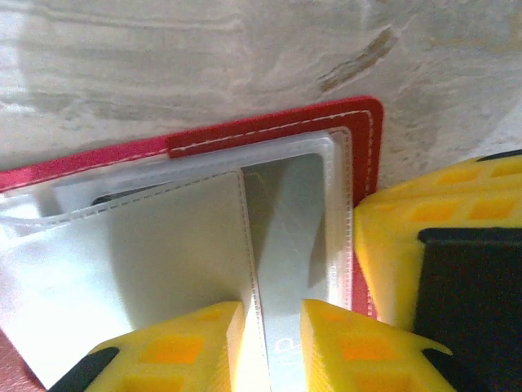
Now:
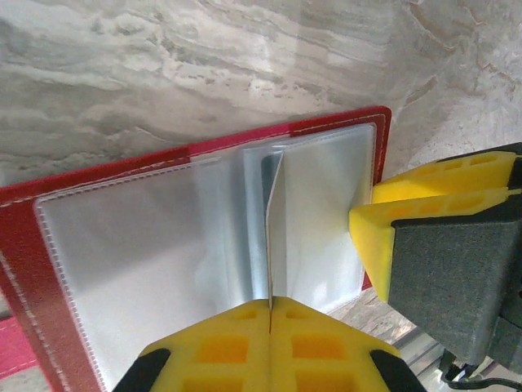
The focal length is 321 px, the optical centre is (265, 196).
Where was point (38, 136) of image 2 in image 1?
out of view
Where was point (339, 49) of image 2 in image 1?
[83, 11]
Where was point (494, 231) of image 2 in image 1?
out of view
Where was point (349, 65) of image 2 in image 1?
[127, 41]
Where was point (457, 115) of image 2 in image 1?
[469, 95]
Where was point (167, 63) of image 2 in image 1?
out of view
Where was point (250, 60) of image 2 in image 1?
out of view
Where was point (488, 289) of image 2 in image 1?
out of view
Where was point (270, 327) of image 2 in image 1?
on the gripper
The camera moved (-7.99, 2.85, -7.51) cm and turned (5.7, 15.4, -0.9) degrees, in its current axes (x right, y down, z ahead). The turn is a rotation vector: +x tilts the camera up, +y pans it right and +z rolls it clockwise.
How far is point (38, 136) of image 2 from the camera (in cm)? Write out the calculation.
Same point in image 1: out of view, so can't triangulate
Estimated depth ≈ 8.5 cm
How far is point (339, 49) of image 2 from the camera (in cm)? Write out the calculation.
Same point in image 1: (83, 11)
Lens distortion: small
Without the rotation = (83, 11) rotated by (-5.7, -15.4, 0.9) degrees = (-35, 13)
Disparity in x = -35 − 339 = -374 px
Pixels from centre = -35 − 265 = -300 px
Depth = (focal length × move right − pixels from centre × move ahead) / disparity = (321 × (-7.99) − (-300) × (-7.51)) / (-374) = (-2564.79 − 2253) / (-374) = -4817.79 / (-374) = 12.9 cm
